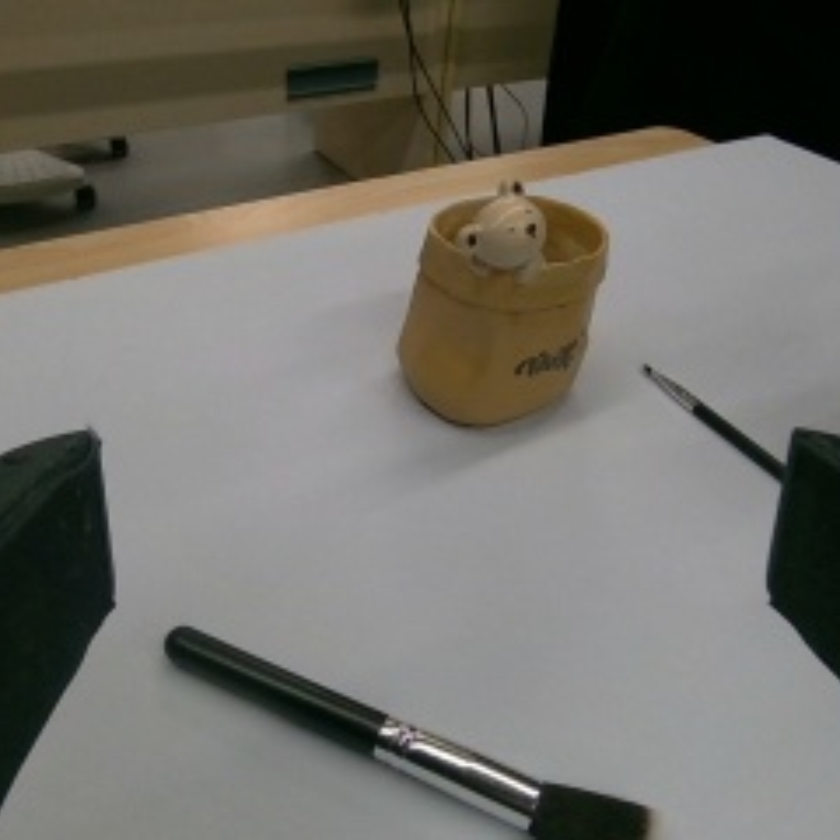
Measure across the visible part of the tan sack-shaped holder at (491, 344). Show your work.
Actual size ~ 7.4 cm
Edges: (415, 290), (585, 331)
Apparent size = sqrt((585 - 415)**2 + (331 - 290)**2) = 175 px
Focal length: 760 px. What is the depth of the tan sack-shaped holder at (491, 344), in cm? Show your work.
Depth = focal length * actual size / apparent size = 760 * 7.4 / 175 = 32.1 cm
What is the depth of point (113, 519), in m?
0.286
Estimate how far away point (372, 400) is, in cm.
34.8
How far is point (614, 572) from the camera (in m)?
0.275
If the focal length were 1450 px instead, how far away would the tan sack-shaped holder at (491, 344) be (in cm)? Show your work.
Depth = focal length * actual size / apparent size = 1450 * 7.4 / 175 = 61.3 cm
